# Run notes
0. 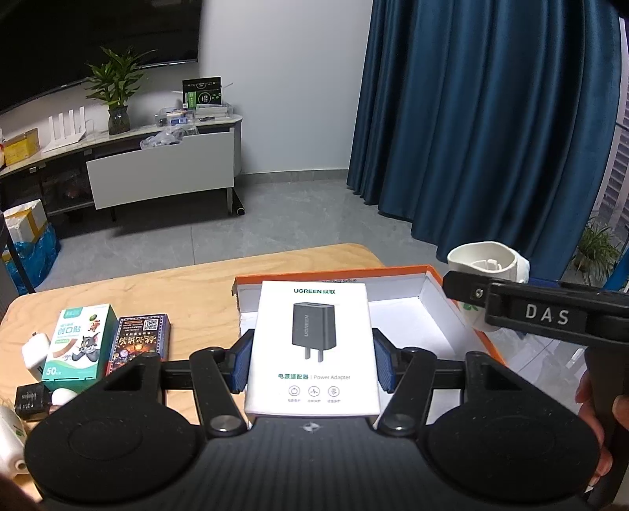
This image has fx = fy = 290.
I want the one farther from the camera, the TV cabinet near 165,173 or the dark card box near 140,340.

The TV cabinet.

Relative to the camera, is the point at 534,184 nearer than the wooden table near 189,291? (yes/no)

No.

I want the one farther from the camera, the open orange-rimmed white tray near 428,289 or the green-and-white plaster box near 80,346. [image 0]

The open orange-rimmed white tray.

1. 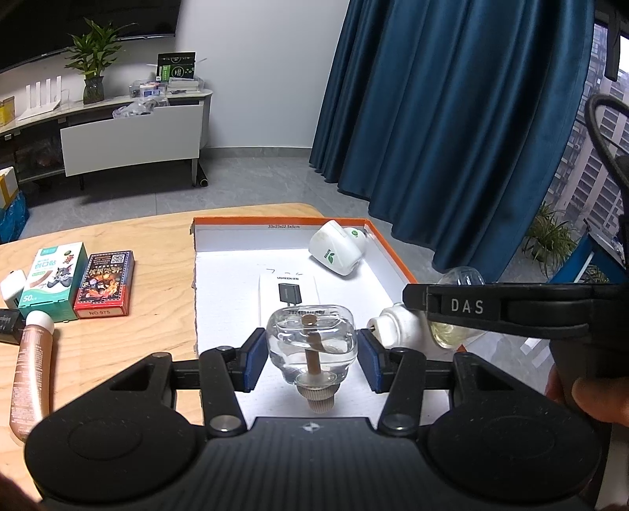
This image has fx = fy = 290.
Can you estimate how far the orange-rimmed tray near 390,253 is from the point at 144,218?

345 mm.

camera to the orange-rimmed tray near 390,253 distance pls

345 mm.

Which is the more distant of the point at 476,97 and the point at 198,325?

The point at 476,97.

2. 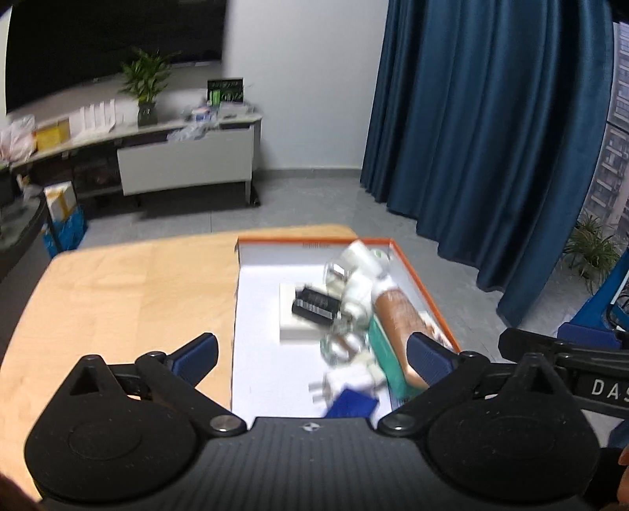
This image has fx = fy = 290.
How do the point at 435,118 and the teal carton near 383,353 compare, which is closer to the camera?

The teal carton near 383,353.

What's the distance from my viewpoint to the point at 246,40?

1185 mm.

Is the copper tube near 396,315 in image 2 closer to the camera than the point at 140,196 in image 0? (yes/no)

Yes.

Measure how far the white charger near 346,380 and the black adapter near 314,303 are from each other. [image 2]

99 mm.

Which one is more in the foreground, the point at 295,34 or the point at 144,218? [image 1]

The point at 144,218.

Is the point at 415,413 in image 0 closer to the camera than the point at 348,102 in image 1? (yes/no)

Yes.

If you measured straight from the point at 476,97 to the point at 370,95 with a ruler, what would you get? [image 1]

536 mm.

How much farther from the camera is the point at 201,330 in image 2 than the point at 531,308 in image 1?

233 mm.

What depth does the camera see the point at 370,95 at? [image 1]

1194 mm.

